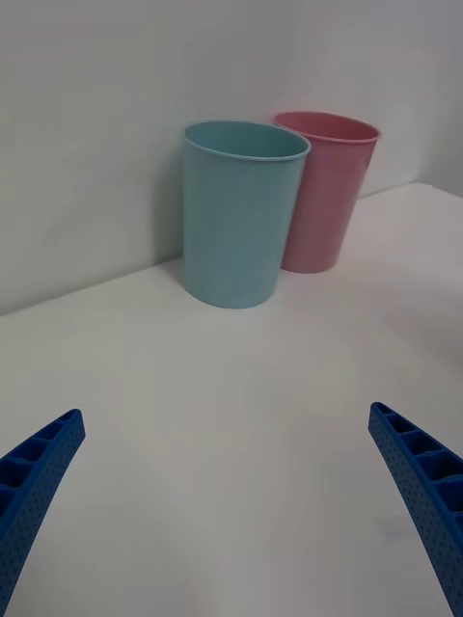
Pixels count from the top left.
Taking depth into account, what's the distance between the surface at (326,27) and the surface at (235,448)?
Answer: 0.631 m
Taking depth into account, what's the distance between the surface at (284,507) and the surface at (52,188)?
Answer: 0.444 m
Taking depth into account, what's the distance between the surface at (370,254) and the surface at (180,596)?
Answer: 0.624 m
So how far away from us is the surface at (284,507) in this picture?
Answer: 0.327 m
The surface at (52,188) vs the surface at (326,27), which is nearer the lens?
Answer: the surface at (52,188)
Tell me the distance between the camera and the surface at (180,596).
Answer: 0.271 m
What is the distance between the camera and the surface at (235,448)?
Answer: 0.371 m
What's the depth to the surface at (255,13)?
Answer: 0.501 m
